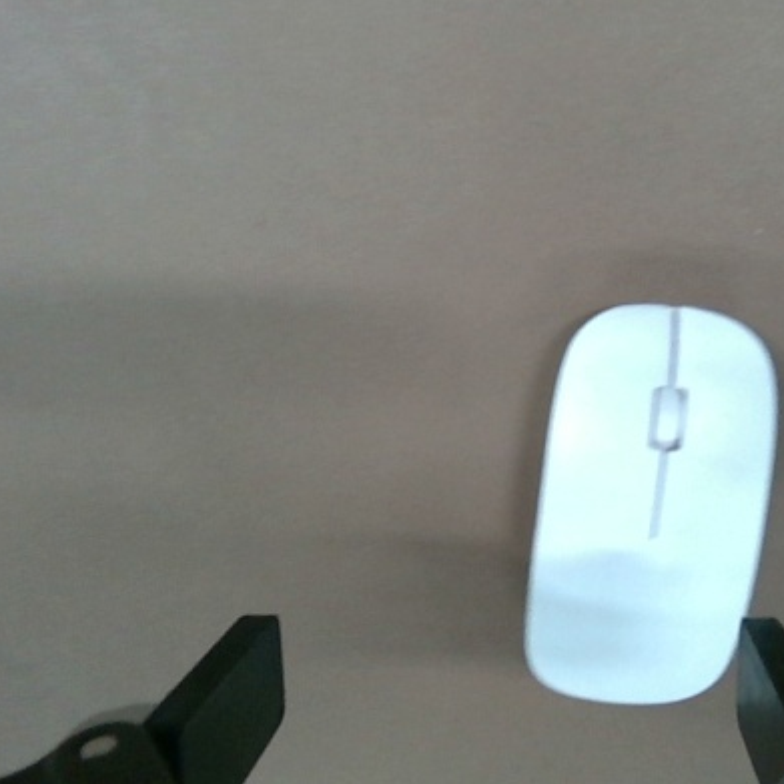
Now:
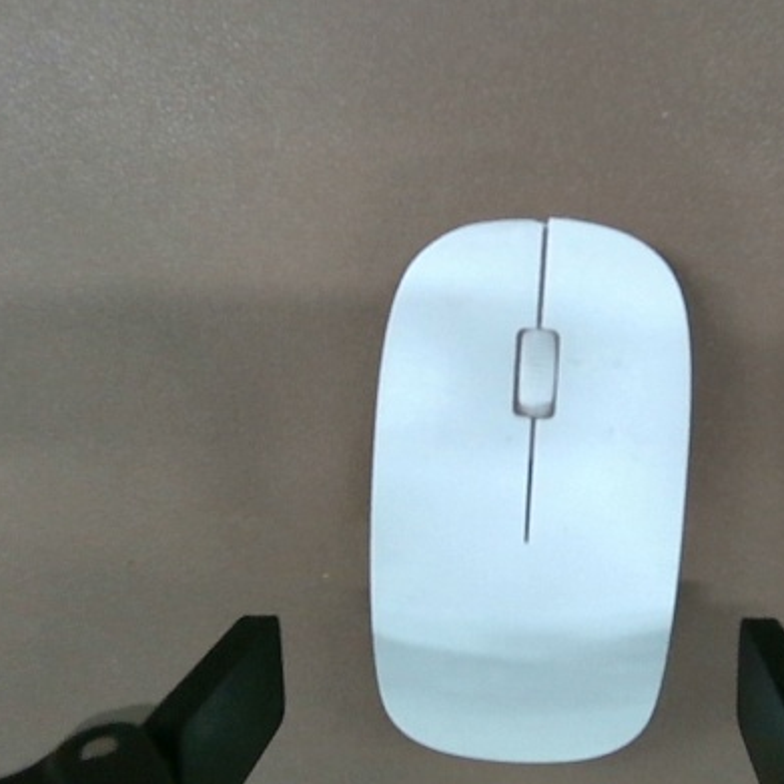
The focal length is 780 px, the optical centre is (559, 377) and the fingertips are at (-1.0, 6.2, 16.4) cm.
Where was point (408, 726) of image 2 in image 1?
[542, 673]
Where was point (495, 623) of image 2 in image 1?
[621, 596]
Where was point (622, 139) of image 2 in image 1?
[729, 247]
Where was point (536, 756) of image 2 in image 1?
[634, 699]
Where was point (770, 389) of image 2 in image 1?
out of view
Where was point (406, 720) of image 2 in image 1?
[541, 668]
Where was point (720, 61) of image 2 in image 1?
out of view
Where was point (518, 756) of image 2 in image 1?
[621, 698]
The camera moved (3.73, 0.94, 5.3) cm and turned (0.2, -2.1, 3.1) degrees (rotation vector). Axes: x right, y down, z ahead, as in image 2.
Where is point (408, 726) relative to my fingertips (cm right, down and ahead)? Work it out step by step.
In image 1: (542, 673)
Lens distortion: small
Corrected for the turn = (542, 673) rotated by (-0.2, 2.1, -3.1) degrees = (587, 676)
Shift in x = 587 - 408 = 179 px
Pixels from centre = 587 - 559 = 28 px
Depth = (focal length * move right - pixels from centre * move ahead) / shift = (780 * 3.73 - 28 * 5.3) / 179 = (2909.4 - 148.4) / 179 = 2761 / 179 = 15.4 cm
Right of the camera = (x - centre x) * depth / focal length = (408 - 559) * 15.4 / 780 = -3.0 cm
Down from the camera = (y - centre y) * depth / focal length = (726 - 377) * 15.4 / 780 = 6.9 cm
From the fingertips = (right, down, depth) - fingertips = (-3.0, 6.9, 15.4) - (-1.0, 6.2, 16.4) = (-2.0, 0.7, -1.0) cm
Is that point where the fingertips would close? yes
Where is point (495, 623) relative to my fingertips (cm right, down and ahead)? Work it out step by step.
In image 1: (621, 596)
Lens distortion: small
Corrected for the turn = (621, 596) rotated by (-0.2, 2.1, -3.1) degrees = (662, 595)
Shift in x = 662 - 495 = 167 px
Pixels from centre = 662 - 559 = 103 px
Depth = (focal length * move right - pixels from centre * move ahead) / shift = (780 * 3.73 - 103 * 5.3) / 167 = (2909.4 - 545.9) / 167 = 2363.5 / 167 = 14.2 cm
Right of the camera = (x - centre x) * depth / focal length = (495 - 559) * 14.2 / 780 = -1.2 cm
Down from the camera = (y - centre y) * depth / focal length = (623 - 377) * 14.2 / 780 = 4.5 cm
From the fingertips = (right, down, depth) - fingertips = (-1.2, 4.5, 14.2) - (-1.0, 6.2, 16.4) = (-0.2, -1.7, -2.2) cm
Is that point where the fingertips would close? no
